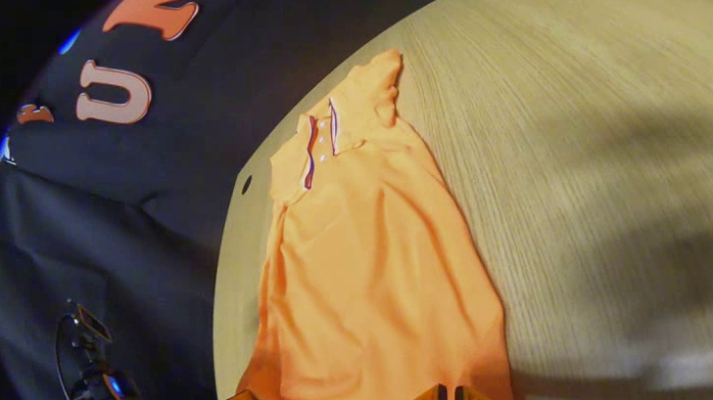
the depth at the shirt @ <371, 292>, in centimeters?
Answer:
approximately 22.0 cm
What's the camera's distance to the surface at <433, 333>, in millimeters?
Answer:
approximately 168 mm
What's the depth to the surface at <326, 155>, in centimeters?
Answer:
approximately 38.2 cm
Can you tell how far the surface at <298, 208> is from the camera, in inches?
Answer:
approximately 15.0 in
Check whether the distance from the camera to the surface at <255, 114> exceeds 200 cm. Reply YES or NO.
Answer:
NO
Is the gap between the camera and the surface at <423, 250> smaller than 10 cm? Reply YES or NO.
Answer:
NO
